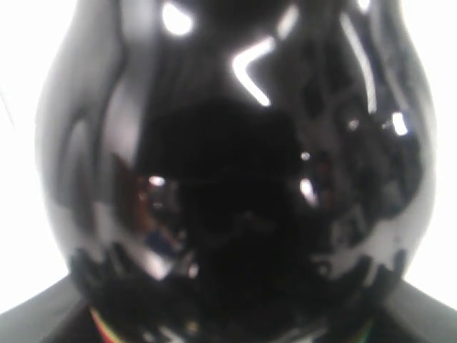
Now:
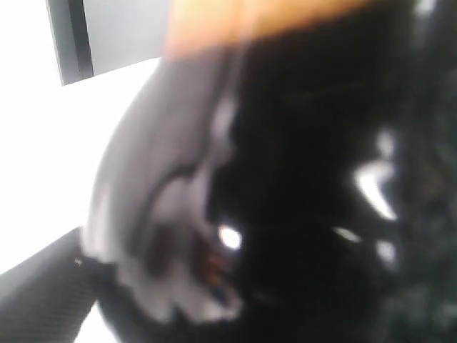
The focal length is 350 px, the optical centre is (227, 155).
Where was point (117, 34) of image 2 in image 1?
out of view
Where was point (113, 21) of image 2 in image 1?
out of view
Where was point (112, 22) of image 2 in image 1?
out of view
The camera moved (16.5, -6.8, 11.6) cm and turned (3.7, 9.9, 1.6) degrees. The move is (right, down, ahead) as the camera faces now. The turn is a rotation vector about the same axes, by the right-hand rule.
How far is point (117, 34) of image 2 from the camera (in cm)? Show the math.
Same point in image 1: out of view, so can't triangulate
Estimated depth ≈ 101.1 cm
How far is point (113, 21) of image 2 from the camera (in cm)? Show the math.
Same point in image 1: out of view, so can't triangulate
Estimated depth ≈ 99.0 cm
